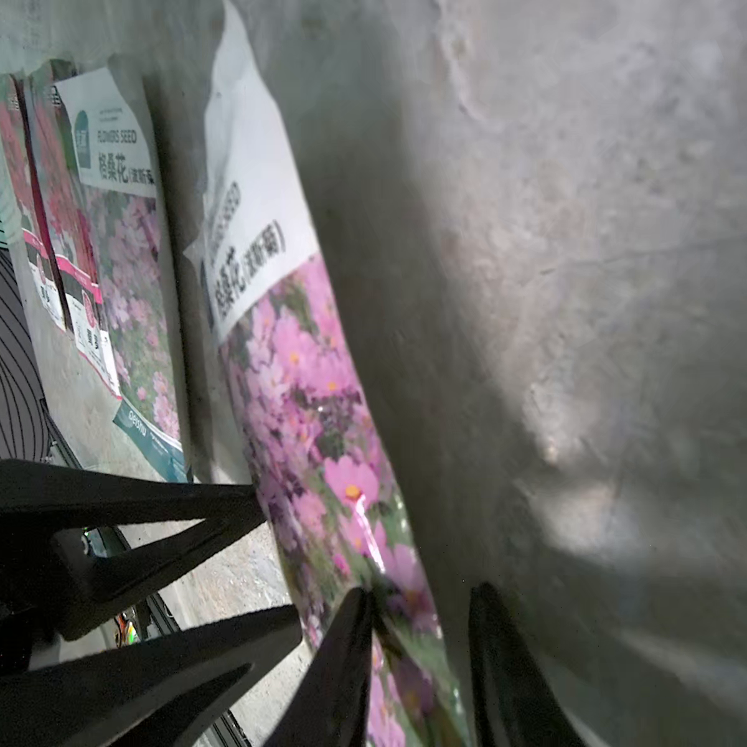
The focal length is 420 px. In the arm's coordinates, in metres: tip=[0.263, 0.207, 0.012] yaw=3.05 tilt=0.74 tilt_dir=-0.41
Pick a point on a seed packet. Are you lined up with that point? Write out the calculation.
Seed packet: pixel (4, 86)
Going straight down, the gripper lands at: (414, 608)
Error right in the image ≈ -0.385 m
Error up in the image ≈ 0.178 m
Image right, in the arm's axes = (cos(yaw), sin(yaw)) = (cos(3.05), sin(3.05)) = (-0.996, 0.091)
Image up, in the arm's axes = (-sin(yaw), cos(yaw)) = (-0.091, -0.996)
Move = error right · image right + error up · image up = -0.385 · (-0.996, 0.091) + 0.178 · (-0.091, -0.996) = (0.367, -0.212) m
New position = tip + move = (0.263, 0.207) + (0.367, -0.212) = (0.630, -0.005) m
Distance to move = √(0.367² + (-0.212)²) = 0.424 m
Lined up (within 0.02 m)? 0.424 ≥ 0.02, so no
